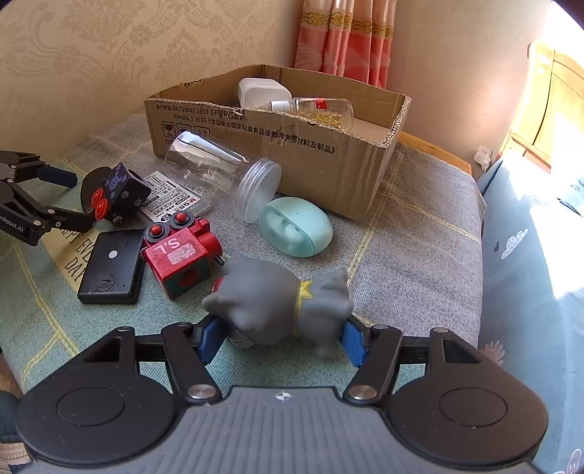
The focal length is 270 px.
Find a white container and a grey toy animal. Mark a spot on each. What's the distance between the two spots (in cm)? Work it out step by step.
White container: at (256, 93), depth ~ 30.7 cm
Grey toy animal: at (266, 305), depth ~ 11.5 cm
Offset across the image ~ 22.6 cm
Depth offset = 30.7 - 11.5 = 19.2 cm
Total distance = sqrt(offset across the image**2 + depth offset**2) = sqrt(22.6**2 + 19.2**2) = 29.7 cm
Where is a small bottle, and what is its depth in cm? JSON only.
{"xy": [333, 112], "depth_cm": 26.8}
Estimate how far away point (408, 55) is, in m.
0.948
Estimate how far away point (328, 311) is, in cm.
11.7
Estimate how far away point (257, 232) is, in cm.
22.0
